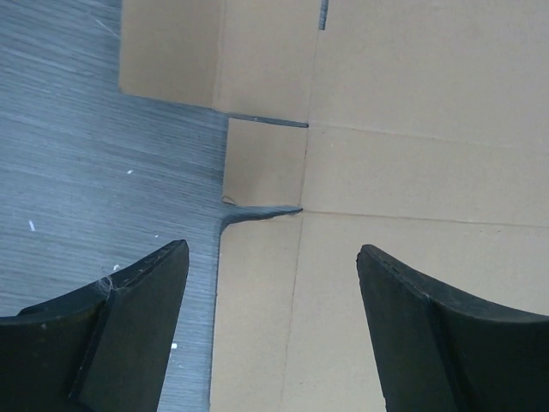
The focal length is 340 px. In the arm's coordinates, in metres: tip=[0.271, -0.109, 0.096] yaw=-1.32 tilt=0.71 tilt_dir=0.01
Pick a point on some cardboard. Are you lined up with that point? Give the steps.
Cardboard: pixel (418, 160)
Spot straight below the gripper: (245, 208)
Offset right in the image: about 0.128 m
Offset up in the image: about 0.032 m
Image right, in the arm's axes = (cos(yaw), sin(yaw)) = (cos(-1.32), sin(-1.32)) = (0.248, -0.969)
Image up, in the arm's axes = (-sin(yaw), cos(yaw)) = (0.969, 0.248)
Move = offset right * image right + offset up * image up = 0.128 * (0.248, -0.969) + 0.032 * (0.969, 0.248) = (0.063, -0.116) m
Target = tip + move = (0.271, -0.109) + (0.063, -0.116) = (0.334, -0.225) m
Length of the move = sqrt(0.063^2 + (-0.116)^2) = 0.132 m
Lined up (within 0.02 m)? 0.132 >= 0.02, so no
